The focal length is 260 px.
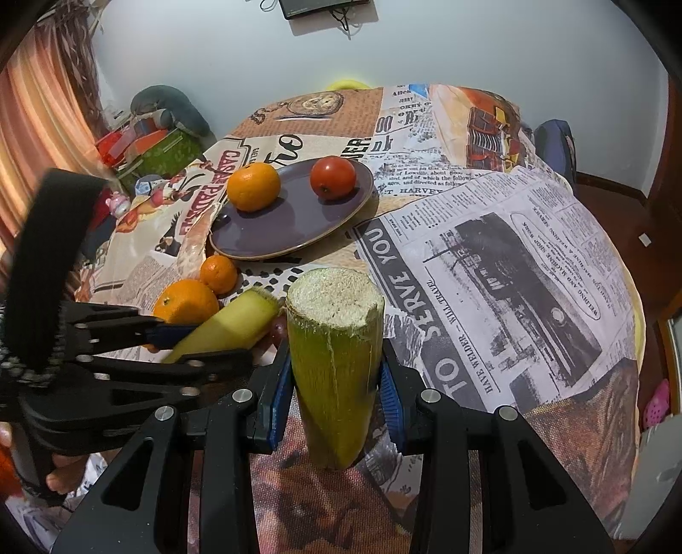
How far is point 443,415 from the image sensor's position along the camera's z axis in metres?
0.066

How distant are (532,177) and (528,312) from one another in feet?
0.657

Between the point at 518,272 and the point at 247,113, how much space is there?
157.5 cm

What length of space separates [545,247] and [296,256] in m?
0.239

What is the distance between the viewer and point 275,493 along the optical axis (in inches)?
4.56

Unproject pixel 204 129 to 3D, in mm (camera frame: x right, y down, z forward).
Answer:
(-801, -949, 1298)

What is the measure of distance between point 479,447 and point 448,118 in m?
0.454

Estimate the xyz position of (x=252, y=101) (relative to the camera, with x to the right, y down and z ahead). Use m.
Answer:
(-0.454, -1.014, 1.176)

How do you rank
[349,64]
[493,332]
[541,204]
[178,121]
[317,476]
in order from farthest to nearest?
[178,121] > [349,64] > [541,204] > [493,332] > [317,476]

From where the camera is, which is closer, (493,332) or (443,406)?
(443,406)

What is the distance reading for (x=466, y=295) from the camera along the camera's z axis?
0.181 m

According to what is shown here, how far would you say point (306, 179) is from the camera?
326 mm

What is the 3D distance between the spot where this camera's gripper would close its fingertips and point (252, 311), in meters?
0.080

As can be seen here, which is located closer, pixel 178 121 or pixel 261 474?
pixel 261 474

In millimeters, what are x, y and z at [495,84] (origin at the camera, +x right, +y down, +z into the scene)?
(783, -953, 813)

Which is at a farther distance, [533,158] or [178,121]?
[178,121]

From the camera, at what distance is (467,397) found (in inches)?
5.42

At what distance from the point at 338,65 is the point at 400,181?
1.156 meters

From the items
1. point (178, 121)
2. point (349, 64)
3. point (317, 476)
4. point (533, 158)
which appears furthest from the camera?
point (178, 121)

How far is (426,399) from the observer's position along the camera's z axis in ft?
0.243

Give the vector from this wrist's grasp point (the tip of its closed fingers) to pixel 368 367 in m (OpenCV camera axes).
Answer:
(0.011, -0.006, -0.040)

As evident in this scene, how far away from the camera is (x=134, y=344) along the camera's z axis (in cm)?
13.6

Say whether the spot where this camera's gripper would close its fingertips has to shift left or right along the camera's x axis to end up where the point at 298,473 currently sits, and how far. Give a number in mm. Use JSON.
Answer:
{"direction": "left", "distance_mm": 22}

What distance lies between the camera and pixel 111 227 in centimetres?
77.1

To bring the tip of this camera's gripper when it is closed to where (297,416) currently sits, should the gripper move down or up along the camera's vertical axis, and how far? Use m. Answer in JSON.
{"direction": "down", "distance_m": 0.049}

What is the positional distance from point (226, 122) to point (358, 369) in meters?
1.706

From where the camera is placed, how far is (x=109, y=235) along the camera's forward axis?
777 millimetres
